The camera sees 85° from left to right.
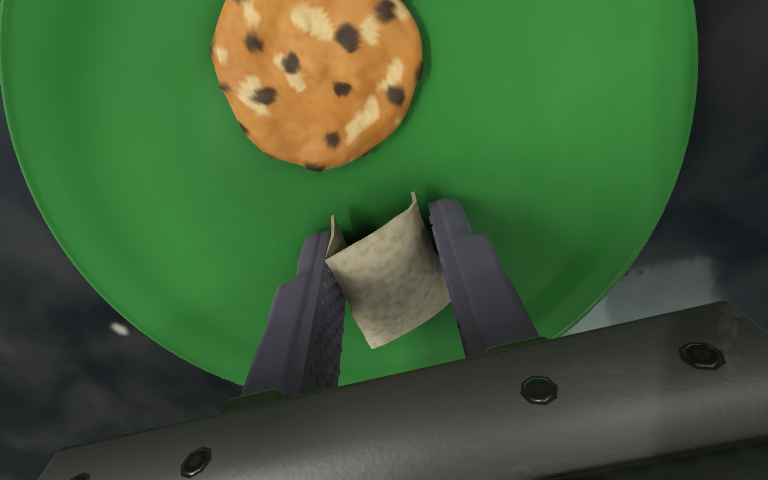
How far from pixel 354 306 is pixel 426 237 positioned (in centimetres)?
3.3

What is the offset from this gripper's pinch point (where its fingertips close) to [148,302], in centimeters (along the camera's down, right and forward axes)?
(2.3, -8.6, 0.0)

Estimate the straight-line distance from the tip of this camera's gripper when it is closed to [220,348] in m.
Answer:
0.079

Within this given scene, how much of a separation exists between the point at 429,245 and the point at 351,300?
32 mm

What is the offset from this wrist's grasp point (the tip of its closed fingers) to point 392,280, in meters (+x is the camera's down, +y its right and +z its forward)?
(0.013, 0.002, -0.016)

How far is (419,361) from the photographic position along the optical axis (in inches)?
6.90

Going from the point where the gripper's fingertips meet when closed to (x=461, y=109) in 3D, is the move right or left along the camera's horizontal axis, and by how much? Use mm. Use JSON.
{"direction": "right", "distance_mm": 24}

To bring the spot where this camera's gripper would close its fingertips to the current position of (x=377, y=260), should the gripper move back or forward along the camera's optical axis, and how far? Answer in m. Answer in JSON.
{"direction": "back", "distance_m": 0.022}

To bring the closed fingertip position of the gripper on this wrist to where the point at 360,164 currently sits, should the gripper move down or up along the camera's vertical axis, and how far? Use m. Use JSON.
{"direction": "up", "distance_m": 0.025}

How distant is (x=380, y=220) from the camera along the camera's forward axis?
0.151 metres

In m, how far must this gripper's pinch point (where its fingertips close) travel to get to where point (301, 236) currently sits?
0.031

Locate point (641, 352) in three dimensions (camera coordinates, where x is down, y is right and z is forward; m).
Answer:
(0.015, 0.035, 0.057)

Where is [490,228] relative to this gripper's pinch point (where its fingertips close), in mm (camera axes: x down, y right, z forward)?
(-4, 38, 1)

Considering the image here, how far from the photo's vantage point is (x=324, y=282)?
0.406 feet

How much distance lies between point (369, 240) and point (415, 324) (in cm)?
4.6

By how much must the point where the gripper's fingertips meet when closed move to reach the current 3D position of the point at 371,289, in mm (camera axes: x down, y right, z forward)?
(16, -5, -18)

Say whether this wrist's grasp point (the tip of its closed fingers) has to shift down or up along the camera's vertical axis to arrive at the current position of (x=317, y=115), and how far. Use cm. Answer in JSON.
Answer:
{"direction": "up", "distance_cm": 3.7}

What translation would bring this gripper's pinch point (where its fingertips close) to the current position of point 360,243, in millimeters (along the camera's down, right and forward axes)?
(1, -8, -27)

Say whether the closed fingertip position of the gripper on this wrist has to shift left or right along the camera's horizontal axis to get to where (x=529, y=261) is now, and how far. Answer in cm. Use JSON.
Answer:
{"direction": "right", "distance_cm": 5.4}

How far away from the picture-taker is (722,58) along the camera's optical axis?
0.438ft
